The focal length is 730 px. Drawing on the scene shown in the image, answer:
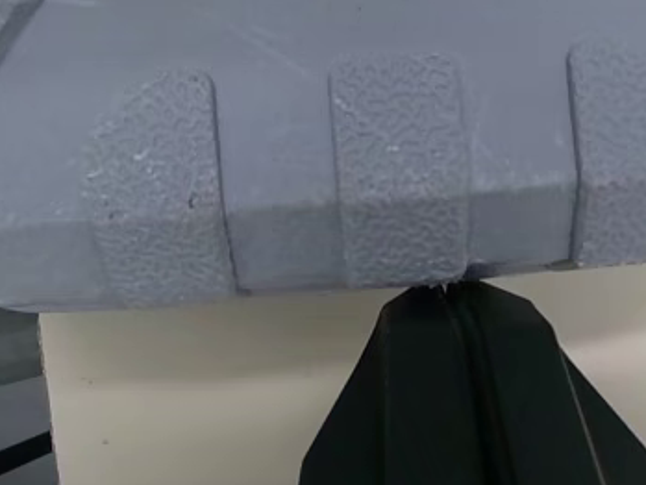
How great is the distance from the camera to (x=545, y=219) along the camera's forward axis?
0.240 ft

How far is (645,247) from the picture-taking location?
0.250ft

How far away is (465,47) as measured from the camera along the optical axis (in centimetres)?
7.2

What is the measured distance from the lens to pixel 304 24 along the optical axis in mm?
73

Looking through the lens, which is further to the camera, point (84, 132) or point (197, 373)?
point (197, 373)

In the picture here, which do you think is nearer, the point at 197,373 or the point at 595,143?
the point at 595,143

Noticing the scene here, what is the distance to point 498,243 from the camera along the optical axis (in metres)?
0.075

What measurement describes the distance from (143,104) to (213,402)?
59mm

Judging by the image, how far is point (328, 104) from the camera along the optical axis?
0.238 feet

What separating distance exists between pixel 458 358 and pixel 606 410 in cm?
1.5

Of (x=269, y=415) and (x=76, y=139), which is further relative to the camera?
(x=269, y=415)

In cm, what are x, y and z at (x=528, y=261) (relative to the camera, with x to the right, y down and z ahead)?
(2.2, 0.2, 7.7)

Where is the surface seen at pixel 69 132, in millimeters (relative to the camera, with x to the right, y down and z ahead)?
(-25, -11, 75)

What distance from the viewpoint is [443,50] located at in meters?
0.072

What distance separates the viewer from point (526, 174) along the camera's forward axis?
71mm

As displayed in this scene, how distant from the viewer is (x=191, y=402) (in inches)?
4.67

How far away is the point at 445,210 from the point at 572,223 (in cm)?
1.4

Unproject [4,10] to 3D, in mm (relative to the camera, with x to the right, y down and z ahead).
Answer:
(-32, -23, 75)

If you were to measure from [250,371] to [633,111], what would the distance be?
0.071 m

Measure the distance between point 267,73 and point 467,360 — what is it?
0.116ft
